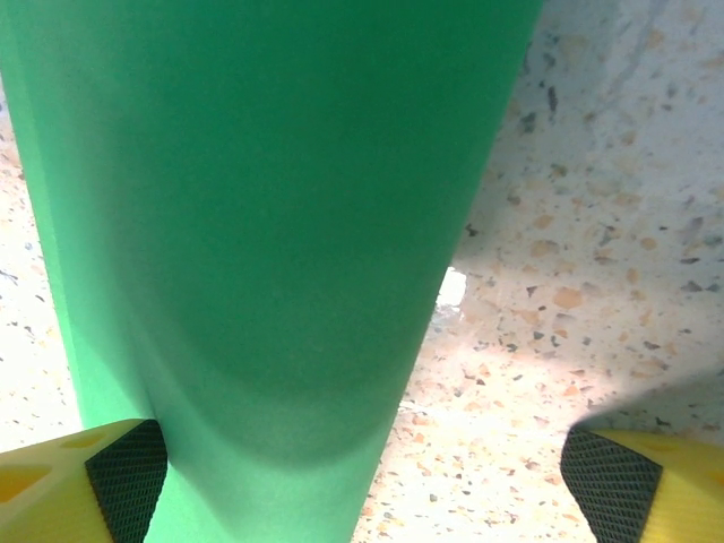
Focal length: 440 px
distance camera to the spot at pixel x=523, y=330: 7.9 cm
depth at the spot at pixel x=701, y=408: 7.8 cm
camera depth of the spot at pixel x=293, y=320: 7.3 cm
